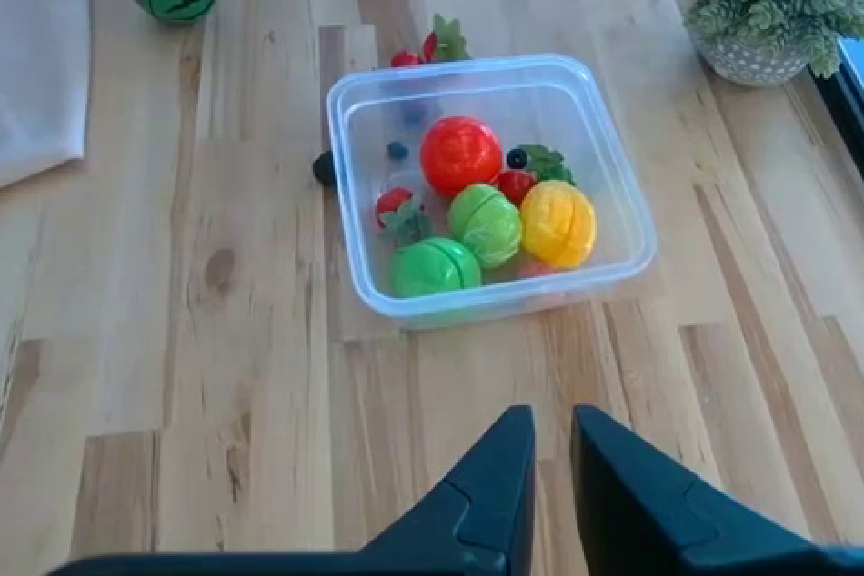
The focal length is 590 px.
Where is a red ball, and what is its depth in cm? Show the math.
Pixel: (459, 151)
Edge pixels: (422, 166), (498, 140)
Span in the image = sqrt((498 - 422)**2 + (166 - 140)**2) = 80 px
Real span ~ 5.3 cm
Distance = focal length * real span / span in the image = 590 * 5.3 / 80 = 39.1 cm
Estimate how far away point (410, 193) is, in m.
0.40
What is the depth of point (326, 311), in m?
0.39
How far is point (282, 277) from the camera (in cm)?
39.8
